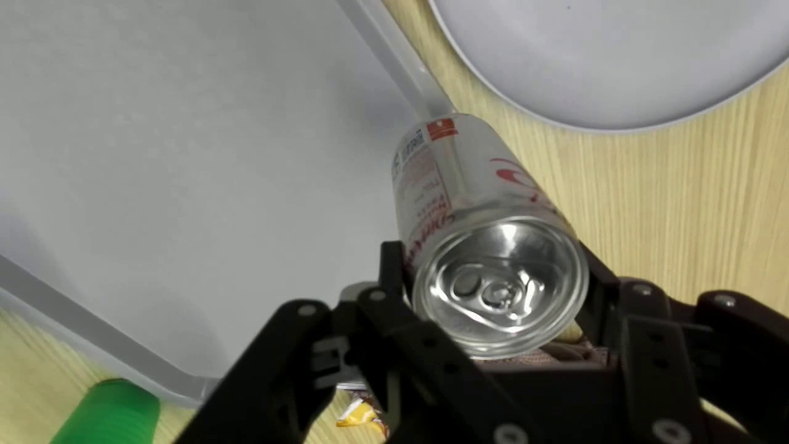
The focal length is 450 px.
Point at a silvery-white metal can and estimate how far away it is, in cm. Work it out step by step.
Location: (497, 269)
Edge pixels: (413, 290), (539, 188)
Apparent size = √((539 − 413)² + (290 − 188)²) = 162 px
Actual size ≈ 5.4 cm
Depth = focal length × actual size / apparent size = 450 × 5.4 / 162 = 15.0 cm
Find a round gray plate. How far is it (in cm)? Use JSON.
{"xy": [606, 65], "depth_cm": 26.8}
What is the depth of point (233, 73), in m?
0.25
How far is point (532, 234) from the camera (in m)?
0.14
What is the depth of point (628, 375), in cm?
8.2
